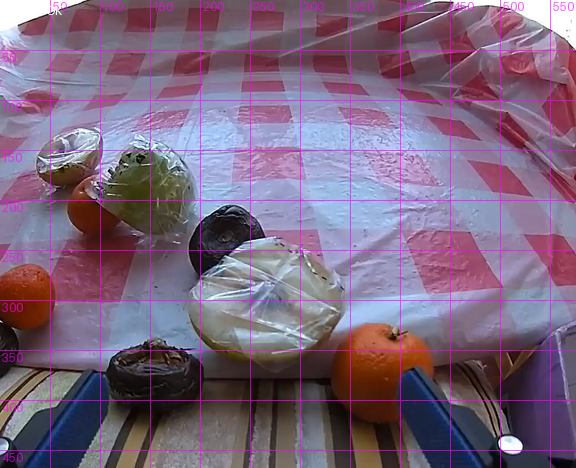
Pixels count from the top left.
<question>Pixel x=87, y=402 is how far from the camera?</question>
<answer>About 3.2 inches</answer>
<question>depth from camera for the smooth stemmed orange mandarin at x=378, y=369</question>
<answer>About 4.9 inches</answer>
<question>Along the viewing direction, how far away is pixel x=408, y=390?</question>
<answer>About 3.9 inches</answer>
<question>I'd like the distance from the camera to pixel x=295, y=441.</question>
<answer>About 4.4 inches</answer>
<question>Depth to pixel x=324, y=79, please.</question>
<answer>About 19.4 inches</answer>
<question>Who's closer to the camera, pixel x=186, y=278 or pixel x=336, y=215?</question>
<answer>Pixel x=186, y=278</answer>
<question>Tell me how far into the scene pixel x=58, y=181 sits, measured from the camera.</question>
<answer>About 9.4 inches</answer>
